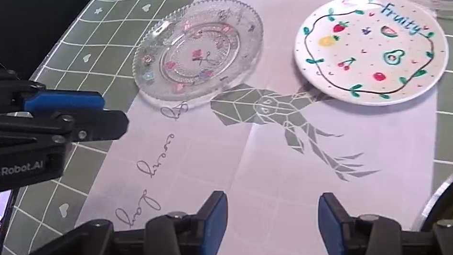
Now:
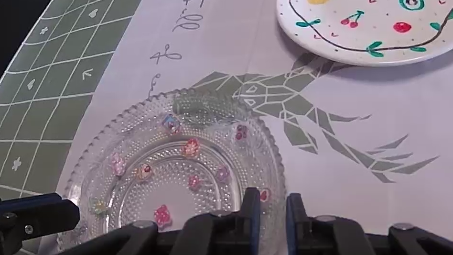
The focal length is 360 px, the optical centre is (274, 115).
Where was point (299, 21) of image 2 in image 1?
[308, 58]
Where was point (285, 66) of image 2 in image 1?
[293, 89]
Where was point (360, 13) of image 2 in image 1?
[352, 60]
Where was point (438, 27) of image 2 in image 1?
[404, 82]
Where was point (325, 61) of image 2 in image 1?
[320, 92]
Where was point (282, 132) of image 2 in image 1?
[283, 136]
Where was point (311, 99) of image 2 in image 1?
[306, 117]
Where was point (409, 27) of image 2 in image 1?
[384, 78]
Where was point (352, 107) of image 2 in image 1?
[332, 127]
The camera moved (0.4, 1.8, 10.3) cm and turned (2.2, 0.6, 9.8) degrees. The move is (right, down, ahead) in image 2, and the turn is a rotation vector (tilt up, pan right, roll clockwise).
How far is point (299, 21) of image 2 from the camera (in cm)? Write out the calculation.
In image 1: (308, 58)
Lens distortion: small
Without the rotation = (308, 58) rotated by (-2.2, -0.6, -9.8) degrees = (295, 67)
Shift in y = 67 - 21 = 46 px
Pixels from centre = 67 - 115 = -48 px
Depth = (focal length * move down - pixels from centre * move ahead) / shift = (360 * 1.8 - (-48) * 10.3) / 46 = (648 - (-494.4)) / 46 = 1142.4 / 46 = 24.8 cm
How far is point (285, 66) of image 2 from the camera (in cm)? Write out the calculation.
In image 1: (293, 89)
Lens distortion: small
Without the rotation = (293, 89) rotated by (-2.2, -0.6, -9.8) degrees = (286, 100)
Shift in y = 100 - 66 = 34 px
Pixels from centre = 100 - 115 = -15 px
Depth = (focal length * move down - pixels from centre * move ahead) / shift = (360 * 1.8 - (-15) * 10.3) / 34 = (648 - (-154.5)) / 34 = 802.5 / 34 = 23.6 cm
